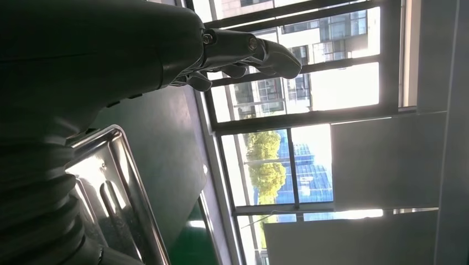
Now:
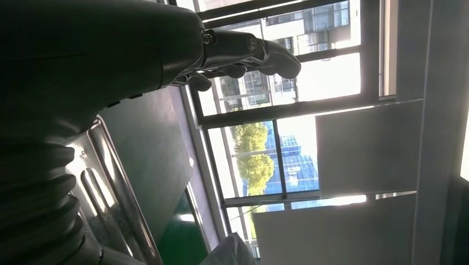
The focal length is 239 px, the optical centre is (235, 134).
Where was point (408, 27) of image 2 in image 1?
[431, 36]
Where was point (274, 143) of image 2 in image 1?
[287, 151]
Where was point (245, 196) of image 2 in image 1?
[256, 205]
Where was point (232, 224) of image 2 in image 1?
[242, 232]
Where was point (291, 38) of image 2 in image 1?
[306, 46]
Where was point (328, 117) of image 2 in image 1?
[344, 126]
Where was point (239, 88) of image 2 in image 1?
[252, 95]
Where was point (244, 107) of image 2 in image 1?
[257, 115]
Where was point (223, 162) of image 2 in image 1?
[235, 170]
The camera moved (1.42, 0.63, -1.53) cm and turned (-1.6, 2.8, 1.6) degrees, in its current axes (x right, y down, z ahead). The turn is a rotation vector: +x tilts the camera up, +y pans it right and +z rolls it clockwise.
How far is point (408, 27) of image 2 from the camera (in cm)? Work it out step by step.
Same point in image 1: (431, 36)
Lens distortion: small
Without the rotation = (431, 36) rotated by (1.6, -2.8, -1.6) degrees = (412, 27)
Disparity in x = 412 − 408 = 4 px, too small to triangulate
Depth ≈ 227.3 cm
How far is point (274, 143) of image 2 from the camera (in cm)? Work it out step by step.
Same point in image 1: (287, 151)
Lens distortion: small
Without the rotation = (287, 151) rotated by (1.6, -2.8, -1.6) degrees = (275, 143)
Disparity in x = 275 − 274 = 1 px, too small to triangulate
Depth ≈ 317.1 cm
